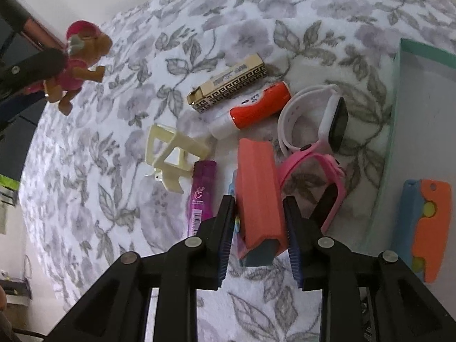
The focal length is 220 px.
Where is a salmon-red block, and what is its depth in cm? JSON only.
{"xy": [258, 196], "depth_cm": 10.1}
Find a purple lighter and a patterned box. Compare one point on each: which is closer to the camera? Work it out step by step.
Purple lighter: at (200, 192), depth ≈ 16.8 cm
Patterned box: at (230, 83), depth ≈ 19.4 cm
Depths: 16.8 < 19.4
Closer to the camera: purple lighter
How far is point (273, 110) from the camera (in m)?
0.171
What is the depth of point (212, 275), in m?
0.065
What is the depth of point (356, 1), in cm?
20.7
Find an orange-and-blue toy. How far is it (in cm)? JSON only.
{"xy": [424, 224], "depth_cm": 9.9}
